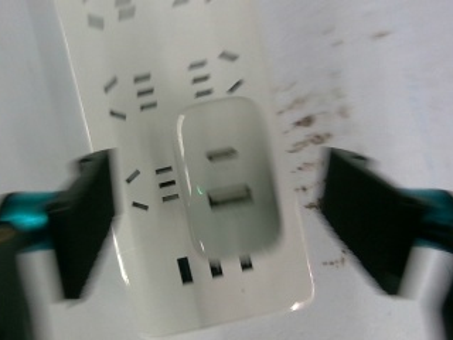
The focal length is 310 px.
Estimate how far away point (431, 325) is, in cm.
16.7
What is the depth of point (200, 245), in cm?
14.5
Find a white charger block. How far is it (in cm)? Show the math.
Pixel: (230, 176)
Edge pixels: (212, 100), (240, 259)
Apparent size = √((240 − 212)² + (259 − 100)²) = 161 px
Real size ≈ 7.6 cm
Distance = focal length × real size / apparent size = 310 × 7.6 / 161 = 14.6 cm
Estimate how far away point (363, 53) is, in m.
0.172
